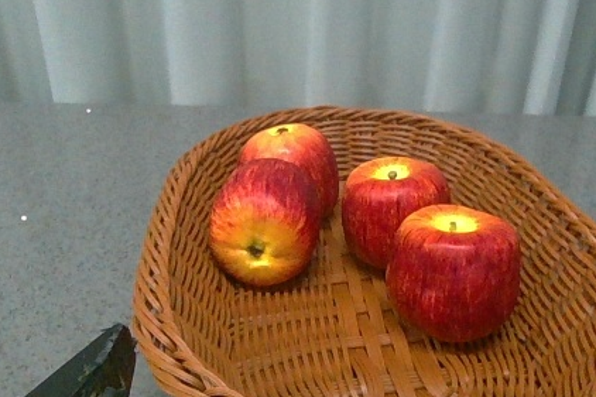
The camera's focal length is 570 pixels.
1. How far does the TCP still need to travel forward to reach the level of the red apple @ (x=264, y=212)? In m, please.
0.193 m.
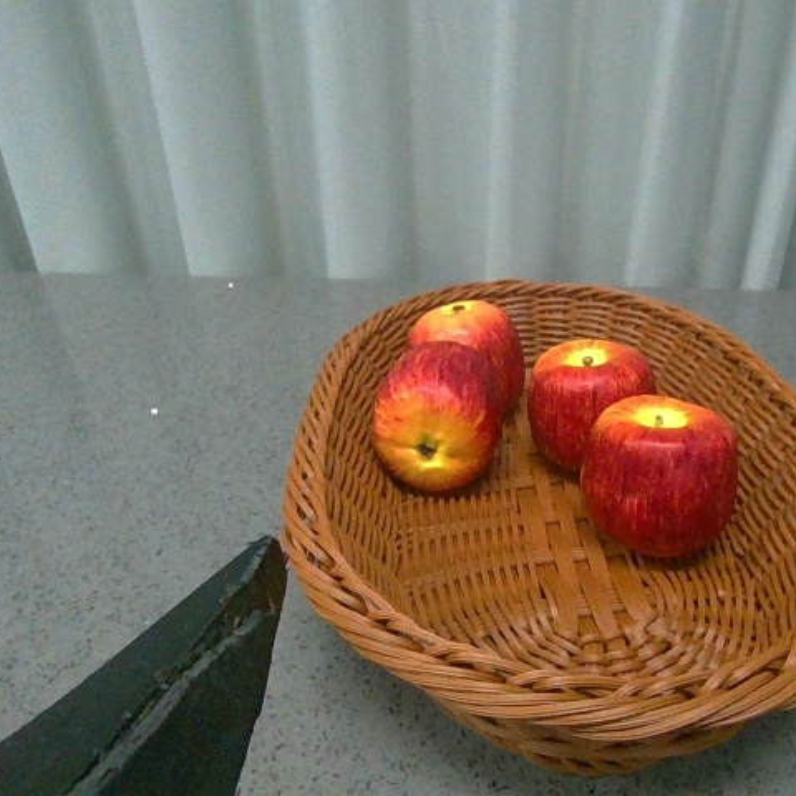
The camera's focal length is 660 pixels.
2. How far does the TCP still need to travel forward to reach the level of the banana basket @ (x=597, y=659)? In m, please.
0.096 m.
